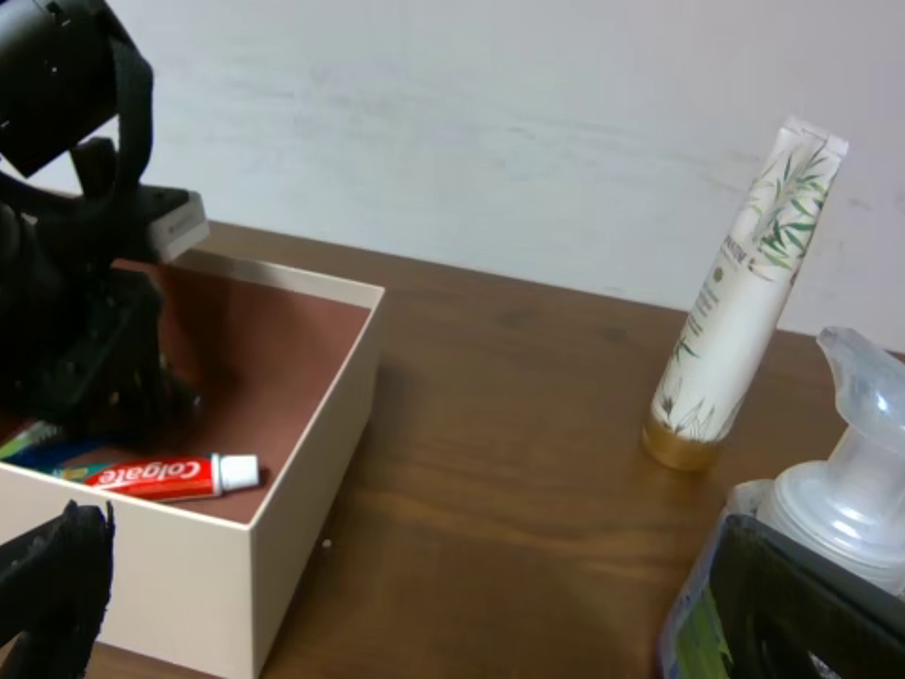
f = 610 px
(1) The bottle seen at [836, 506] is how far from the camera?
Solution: 18.3 centimeters.
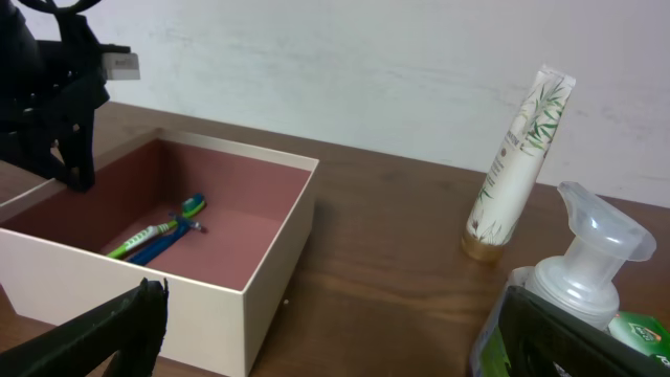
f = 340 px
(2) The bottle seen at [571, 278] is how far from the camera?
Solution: 18.4 centimeters.
